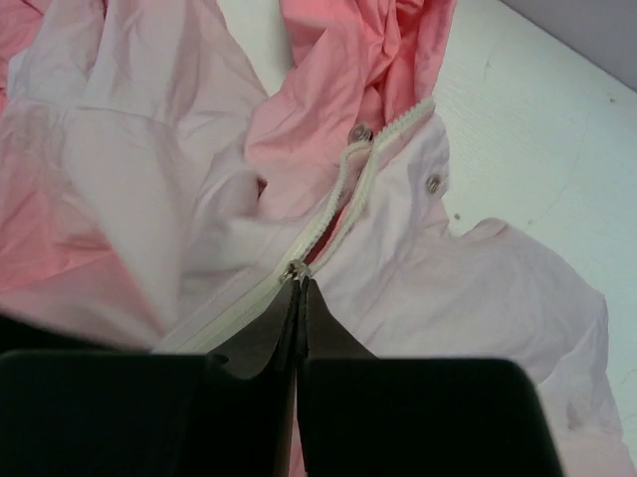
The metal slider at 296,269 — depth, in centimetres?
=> 15.3 cm
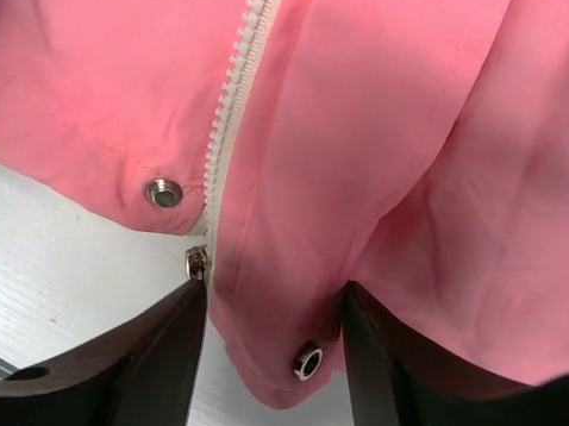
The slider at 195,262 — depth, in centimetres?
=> 15.9 cm
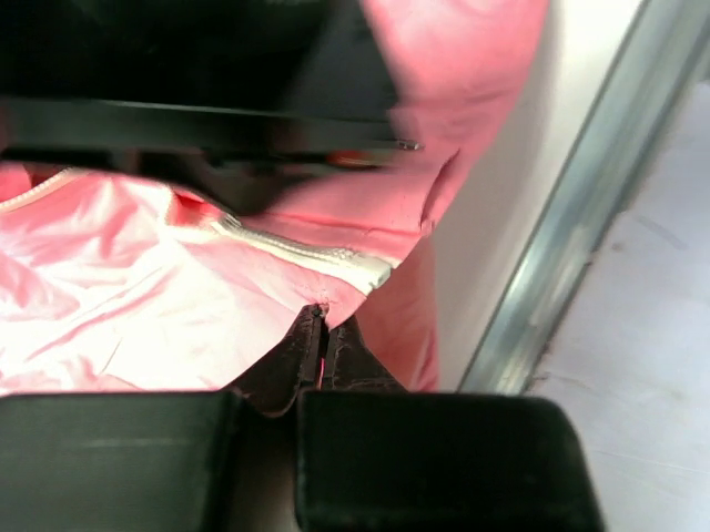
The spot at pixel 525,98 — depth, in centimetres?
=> 28.7 cm
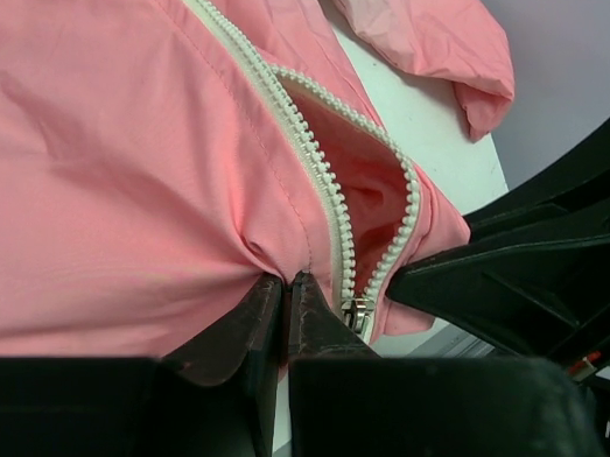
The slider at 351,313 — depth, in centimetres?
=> 15.4 cm
